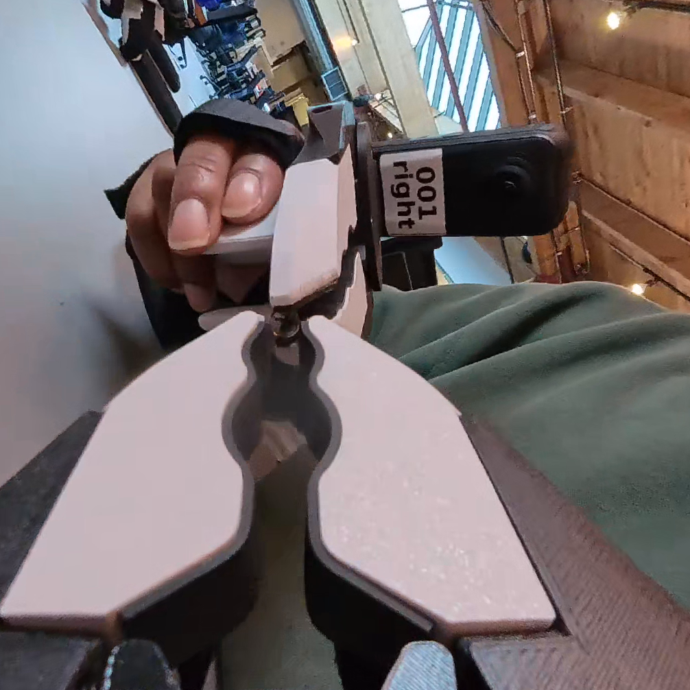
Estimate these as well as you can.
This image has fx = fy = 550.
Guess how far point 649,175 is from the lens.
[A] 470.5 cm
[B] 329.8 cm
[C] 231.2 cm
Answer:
A
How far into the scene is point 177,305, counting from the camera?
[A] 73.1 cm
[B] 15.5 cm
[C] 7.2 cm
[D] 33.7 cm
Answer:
D
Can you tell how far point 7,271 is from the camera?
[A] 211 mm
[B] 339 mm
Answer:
A
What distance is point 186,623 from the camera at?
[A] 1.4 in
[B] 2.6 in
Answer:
B
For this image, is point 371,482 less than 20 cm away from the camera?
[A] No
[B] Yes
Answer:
B
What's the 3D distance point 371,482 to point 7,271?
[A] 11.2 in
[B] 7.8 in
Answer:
B
